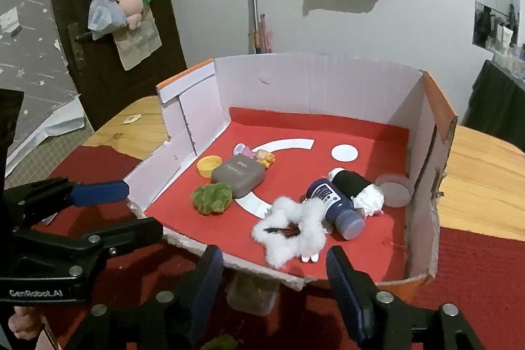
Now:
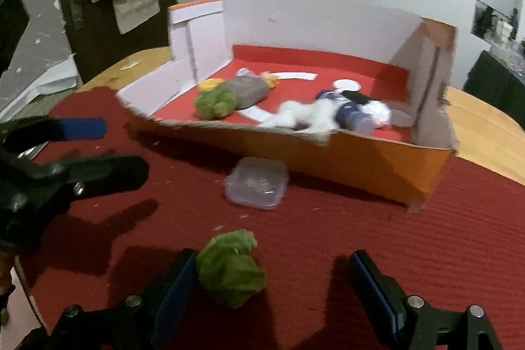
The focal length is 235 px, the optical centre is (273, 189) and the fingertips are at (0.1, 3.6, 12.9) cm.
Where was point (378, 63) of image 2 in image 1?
[377, 124]
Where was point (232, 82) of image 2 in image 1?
[227, 168]
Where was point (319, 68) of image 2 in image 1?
[317, 132]
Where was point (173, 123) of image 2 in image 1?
[173, 242]
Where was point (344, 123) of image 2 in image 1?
[334, 224]
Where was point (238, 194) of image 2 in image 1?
[236, 304]
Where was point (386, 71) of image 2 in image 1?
[385, 131]
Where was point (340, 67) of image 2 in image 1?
[338, 130]
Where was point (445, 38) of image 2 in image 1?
[442, 119]
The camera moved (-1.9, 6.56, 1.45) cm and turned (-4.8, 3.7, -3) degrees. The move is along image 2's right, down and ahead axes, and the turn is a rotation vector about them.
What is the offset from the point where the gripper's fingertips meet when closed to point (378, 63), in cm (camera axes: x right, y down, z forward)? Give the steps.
Same point in image 1: (377, 124)
Lens distortion: too large to triangulate
Estimated depth ≈ 24.9 cm
Right of the camera ≈ 13.5 cm
Down from the camera ≈ -16.2 cm
From the fingertips = (right, down, depth) - fingertips = (13.5, -16.2, 24.9) - (0.1, 3.6, 12.9) = (13.4, -19.8, 12.0) cm
Would closing now pinch that exact spot? no
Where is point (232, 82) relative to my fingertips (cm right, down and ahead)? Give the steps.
Same point in image 1: (227, 168)
Lens distortion: too large to triangulate
Estimated depth ≈ 22.5 cm
Right of the camera ≈ -4.4 cm
Down from the camera ≈ -11.1 cm
From the fingertips = (right, down, depth) - fingertips = (-4.4, -11.1, 22.5) - (0.1, 3.6, 12.9) = (-4.5, -14.7, 9.6) cm
Would closing now pinch that exact spot? no
